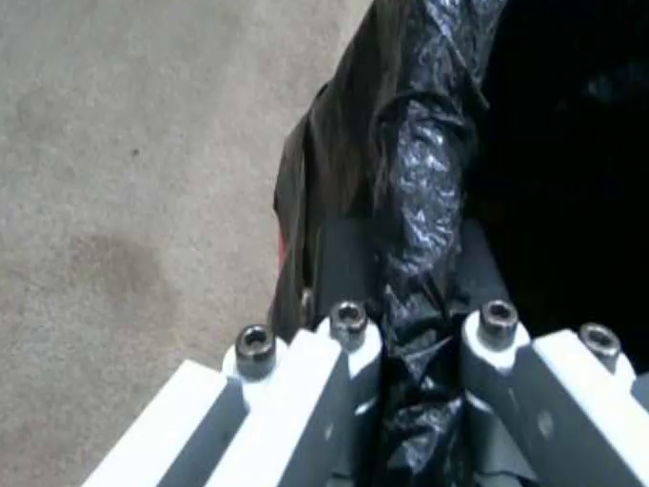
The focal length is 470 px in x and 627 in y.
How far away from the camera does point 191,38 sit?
0.608 metres

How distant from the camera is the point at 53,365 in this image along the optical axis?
39.9 cm

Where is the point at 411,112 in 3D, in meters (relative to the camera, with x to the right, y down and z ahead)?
(0.020, -0.023, 0.106)

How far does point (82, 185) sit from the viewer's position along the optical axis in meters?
0.472

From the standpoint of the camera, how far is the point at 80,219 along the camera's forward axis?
18.05 inches

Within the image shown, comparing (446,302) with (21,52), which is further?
(21,52)

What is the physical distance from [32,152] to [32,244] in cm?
8.1

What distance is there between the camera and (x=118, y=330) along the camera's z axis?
0.428 m

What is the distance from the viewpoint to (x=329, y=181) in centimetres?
14.3

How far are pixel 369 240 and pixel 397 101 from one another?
0.025 metres

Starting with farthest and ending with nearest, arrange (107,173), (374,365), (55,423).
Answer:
(107,173) → (55,423) → (374,365)

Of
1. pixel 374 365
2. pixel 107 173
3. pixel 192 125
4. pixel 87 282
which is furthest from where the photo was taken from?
pixel 192 125

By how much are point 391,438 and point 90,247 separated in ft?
1.407

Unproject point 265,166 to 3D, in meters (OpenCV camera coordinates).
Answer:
(-0.068, -0.069, 0.562)

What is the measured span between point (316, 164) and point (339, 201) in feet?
0.079

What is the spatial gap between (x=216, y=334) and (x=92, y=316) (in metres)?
0.108

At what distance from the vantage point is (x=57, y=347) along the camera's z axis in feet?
1.330

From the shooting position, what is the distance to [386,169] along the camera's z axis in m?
0.105

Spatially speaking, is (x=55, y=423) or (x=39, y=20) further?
(x=39, y=20)

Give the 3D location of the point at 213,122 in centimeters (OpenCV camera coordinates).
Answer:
(-13.1, -11.0, 56.2)

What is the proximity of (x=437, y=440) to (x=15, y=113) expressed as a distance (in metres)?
0.528

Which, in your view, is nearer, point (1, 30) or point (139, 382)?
point (139, 382)

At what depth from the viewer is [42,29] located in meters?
0.533
